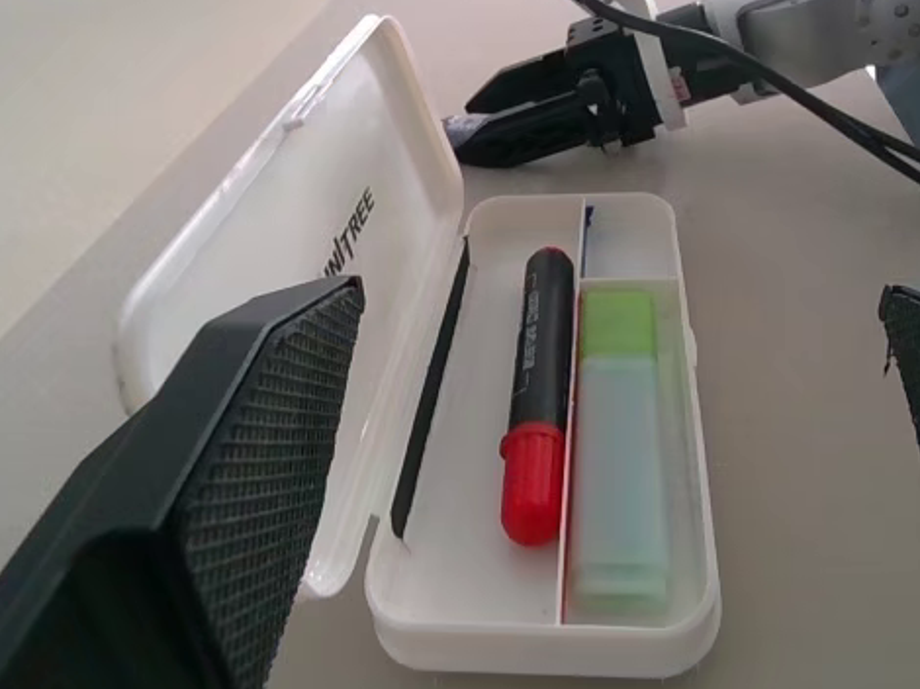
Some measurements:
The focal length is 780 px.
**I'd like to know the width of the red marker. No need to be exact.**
18 mm

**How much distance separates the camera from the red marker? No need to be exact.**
237 mm

